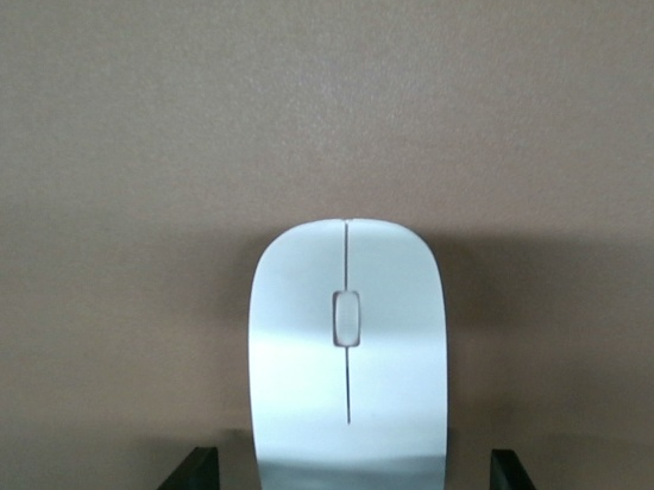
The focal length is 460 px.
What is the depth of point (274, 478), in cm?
14.3
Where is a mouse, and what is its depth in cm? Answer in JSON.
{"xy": [347, 321], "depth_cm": 13.1}
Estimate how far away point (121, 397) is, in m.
0.156
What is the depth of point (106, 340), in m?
0.151
